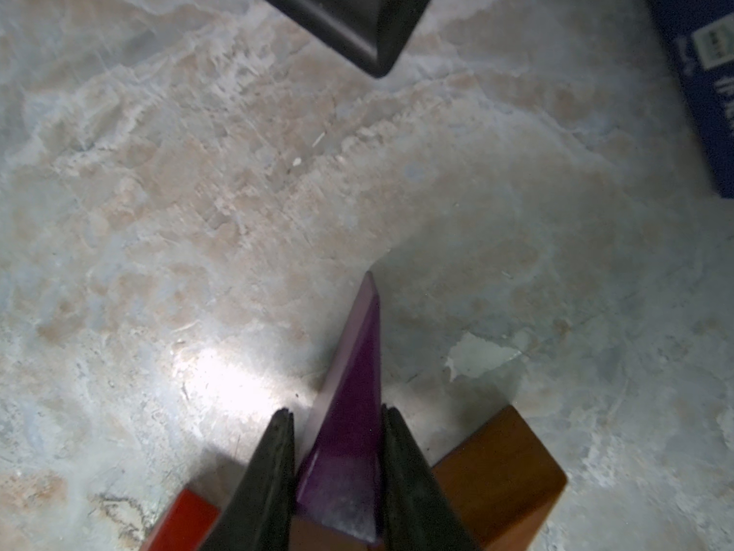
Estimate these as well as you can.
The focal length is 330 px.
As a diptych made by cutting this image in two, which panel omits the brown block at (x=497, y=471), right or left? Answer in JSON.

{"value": "left"}

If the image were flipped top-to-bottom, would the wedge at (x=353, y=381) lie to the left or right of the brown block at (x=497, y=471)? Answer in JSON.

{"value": "left"}

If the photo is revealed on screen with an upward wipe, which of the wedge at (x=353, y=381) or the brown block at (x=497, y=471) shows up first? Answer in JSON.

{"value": "the brown block"}

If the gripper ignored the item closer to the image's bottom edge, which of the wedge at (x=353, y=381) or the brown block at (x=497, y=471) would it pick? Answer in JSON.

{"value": "the wedge"}

